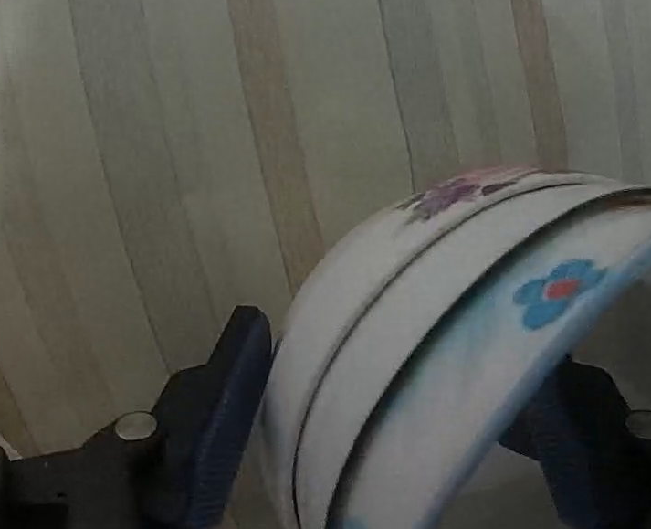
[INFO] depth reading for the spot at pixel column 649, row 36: 6.7 inches.
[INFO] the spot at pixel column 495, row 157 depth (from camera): 6.3 inches.
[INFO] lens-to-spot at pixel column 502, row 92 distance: 6.1 inches.
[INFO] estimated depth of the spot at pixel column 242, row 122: 5.2 inches.
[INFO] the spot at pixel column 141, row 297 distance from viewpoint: 5.3 inches.
